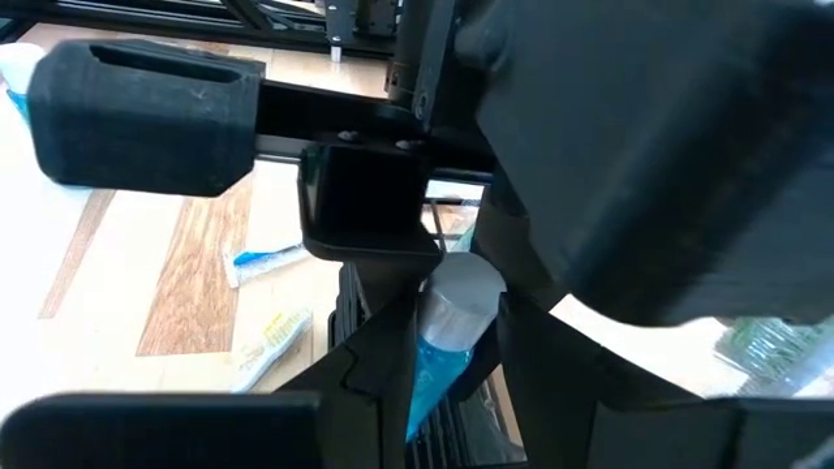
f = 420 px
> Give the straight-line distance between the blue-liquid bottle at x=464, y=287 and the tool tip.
about 0.010 m
